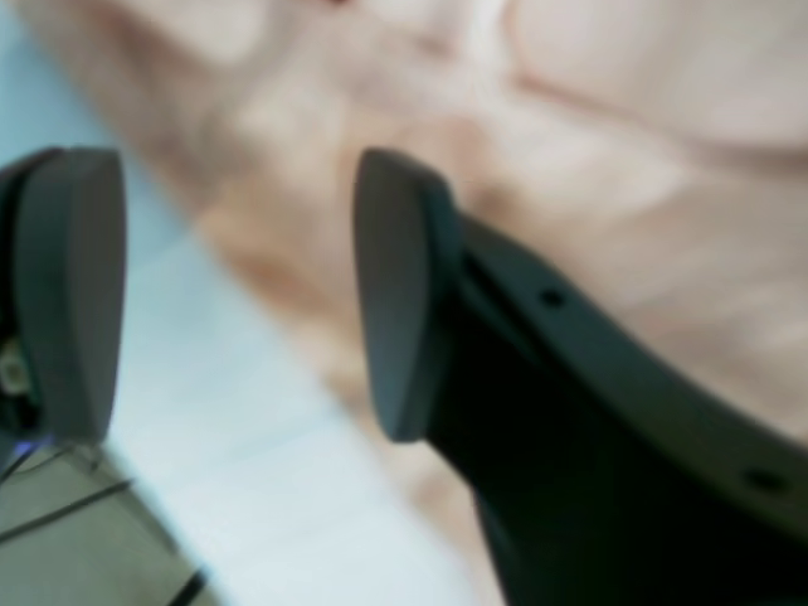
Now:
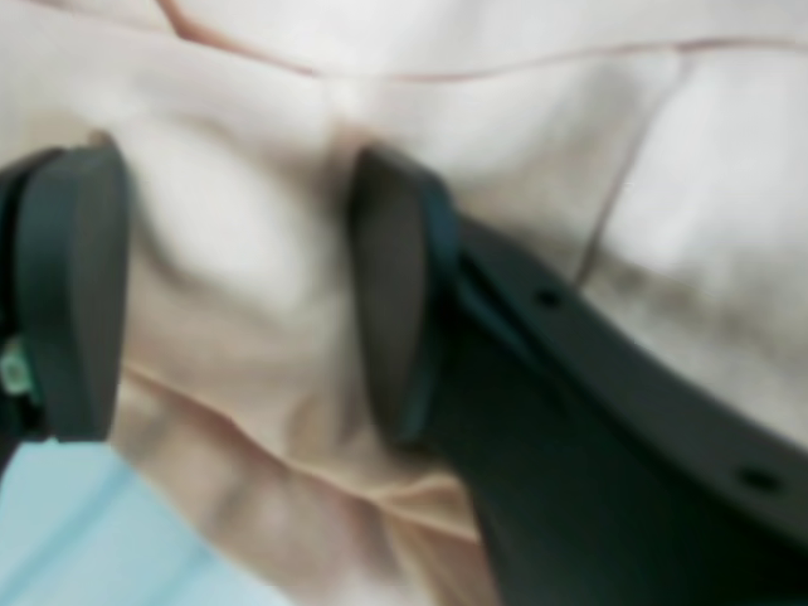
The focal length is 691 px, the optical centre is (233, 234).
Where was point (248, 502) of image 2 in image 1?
hidden
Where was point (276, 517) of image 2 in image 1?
hidden
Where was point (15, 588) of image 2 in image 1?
[215, 470]
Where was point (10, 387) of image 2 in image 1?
on the gripper
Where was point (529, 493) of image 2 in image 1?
on the gripper
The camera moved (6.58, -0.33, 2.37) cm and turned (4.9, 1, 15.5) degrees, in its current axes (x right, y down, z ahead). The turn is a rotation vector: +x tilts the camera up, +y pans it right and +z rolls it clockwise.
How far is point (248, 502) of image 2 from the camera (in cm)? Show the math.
In image 1: hidden, so can't triangulate
Depth by eye ≈ 12.7 cm
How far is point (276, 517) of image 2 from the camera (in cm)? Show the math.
In image 1: hidden, so can't triangulate
Depth by eye ≈ 12.5 cm
